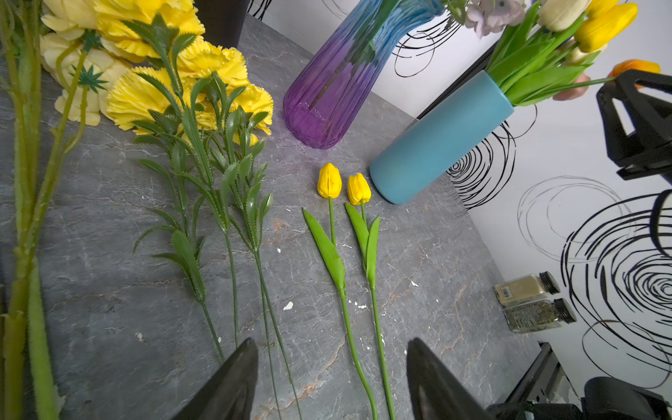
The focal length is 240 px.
[request] Quick one: is the blue vase located at (442,137) under 14 cm wide? (Y/N)
[reply] Y.
[request] What's the camera depth reading for the green stem located at (341,292)? Roughly is fine.
[reply] 26 cm.
[request] Which object lies further away from the lens, the tulip located at (554,21) or the blue vase located at (442,137)?
[reply] The blue vase.
[request] Checking: how far is the blue vase located at (442,137) from the purple vase located at (325,97)? Roughly is fine.
[reply] 18 cm.
